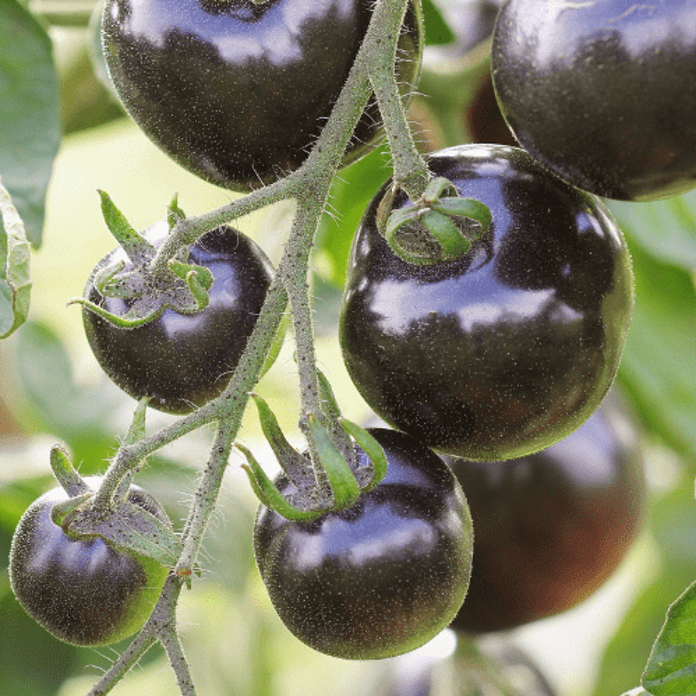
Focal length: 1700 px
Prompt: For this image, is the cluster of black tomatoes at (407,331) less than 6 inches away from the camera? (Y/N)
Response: N

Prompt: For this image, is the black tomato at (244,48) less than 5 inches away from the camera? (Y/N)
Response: N

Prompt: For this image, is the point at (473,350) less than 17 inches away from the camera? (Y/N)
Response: Y

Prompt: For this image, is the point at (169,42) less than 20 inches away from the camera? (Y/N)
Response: Y

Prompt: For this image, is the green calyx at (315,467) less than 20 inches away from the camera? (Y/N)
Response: Y

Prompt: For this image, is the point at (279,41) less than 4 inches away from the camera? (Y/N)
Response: N

